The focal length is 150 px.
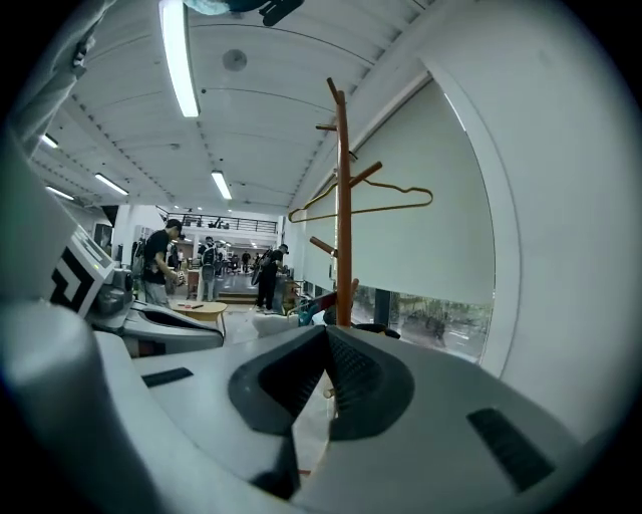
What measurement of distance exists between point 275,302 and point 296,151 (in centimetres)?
314.4

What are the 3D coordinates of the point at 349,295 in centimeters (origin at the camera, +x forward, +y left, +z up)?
(32.3, -5.5, -9.6)

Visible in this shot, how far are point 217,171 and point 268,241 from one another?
2.88 metres

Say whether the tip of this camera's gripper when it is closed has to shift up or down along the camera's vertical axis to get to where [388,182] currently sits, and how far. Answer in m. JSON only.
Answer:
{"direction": "up", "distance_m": 0.654}

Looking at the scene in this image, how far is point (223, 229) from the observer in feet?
14.38

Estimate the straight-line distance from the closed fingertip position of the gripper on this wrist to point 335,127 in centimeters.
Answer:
52.6

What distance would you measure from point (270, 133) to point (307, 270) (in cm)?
265.4

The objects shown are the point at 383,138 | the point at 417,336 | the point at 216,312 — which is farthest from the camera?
the point at 216,312

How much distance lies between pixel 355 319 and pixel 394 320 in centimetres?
61.5

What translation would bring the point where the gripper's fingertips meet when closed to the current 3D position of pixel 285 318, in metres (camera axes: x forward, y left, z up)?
(1.741, 0.506, -0.817)

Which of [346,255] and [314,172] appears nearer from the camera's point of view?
[346,255]

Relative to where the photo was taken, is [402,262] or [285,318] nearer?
[402,262]

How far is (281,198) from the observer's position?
4.04 m

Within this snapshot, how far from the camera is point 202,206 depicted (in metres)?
3.70

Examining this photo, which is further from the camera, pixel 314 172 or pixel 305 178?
pixel 305 178

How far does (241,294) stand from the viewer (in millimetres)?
3838

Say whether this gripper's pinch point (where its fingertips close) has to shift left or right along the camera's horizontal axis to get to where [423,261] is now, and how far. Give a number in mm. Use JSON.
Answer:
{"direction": "right", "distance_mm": 636}

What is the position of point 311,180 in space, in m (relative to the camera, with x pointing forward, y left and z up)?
(2.770, 0.257, 1.399)

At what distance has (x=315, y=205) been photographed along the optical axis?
3.11 meters

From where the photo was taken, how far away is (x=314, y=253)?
2912mm

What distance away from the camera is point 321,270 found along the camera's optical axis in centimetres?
251.0

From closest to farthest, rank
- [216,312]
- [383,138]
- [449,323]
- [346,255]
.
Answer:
[346,255]
[449,323]
[383,138]
[216,312]

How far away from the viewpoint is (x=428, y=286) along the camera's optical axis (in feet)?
2.65

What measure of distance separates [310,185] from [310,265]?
1.66m

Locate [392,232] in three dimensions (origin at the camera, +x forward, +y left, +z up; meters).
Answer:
(1.127, -0.536, 0.156)

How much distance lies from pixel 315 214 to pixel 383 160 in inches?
78.20

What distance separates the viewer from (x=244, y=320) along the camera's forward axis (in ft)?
8.36
